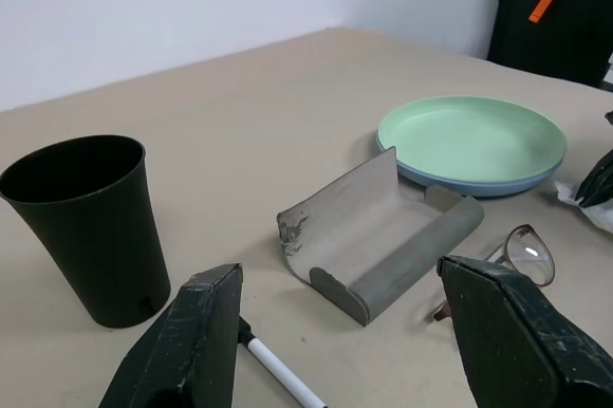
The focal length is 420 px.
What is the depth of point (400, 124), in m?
0.486
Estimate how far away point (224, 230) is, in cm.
35.6
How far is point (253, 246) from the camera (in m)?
0.340
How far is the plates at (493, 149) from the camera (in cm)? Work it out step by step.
Physical size ≈ 18.4 cm
Edges: (378, 124), (560, 164)
Size in pixels = √((560 - 378)² + (164 - 124)²) = 186 px
Depth = focal length · physical size / size in pixels = 420 · 18.4 / 186 = 41.5 cm
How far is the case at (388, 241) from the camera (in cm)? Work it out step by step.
Physical size ≈ 10.4 cm
Edges: (335, 181), (420, 277)
Size in pixels = √((420 - 335)² + (277 - 181)²) = 128 px
Depth = focal length · physical size / size in pixels = 420 · 10.4 / 128 = 34.1 cm
